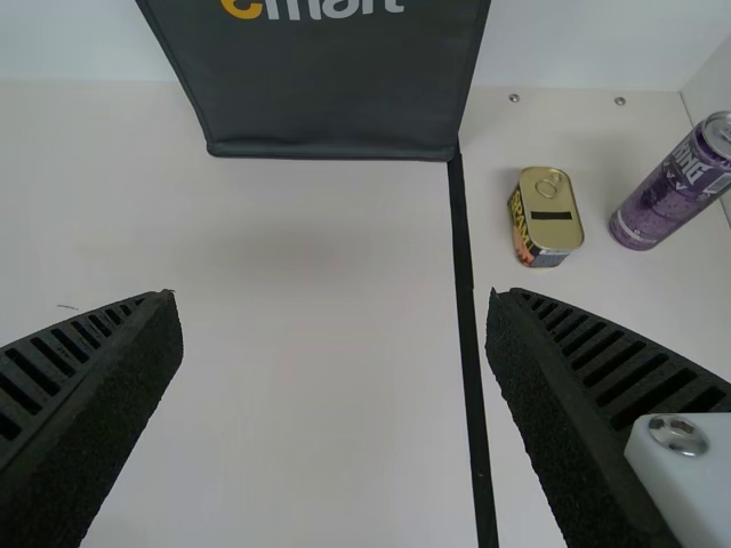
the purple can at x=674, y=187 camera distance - 410 mm
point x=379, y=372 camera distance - 431 mm
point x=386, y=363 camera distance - 435 mm
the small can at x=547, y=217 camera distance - 460 mm
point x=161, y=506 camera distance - 380 mm
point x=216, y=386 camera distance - 424 mm
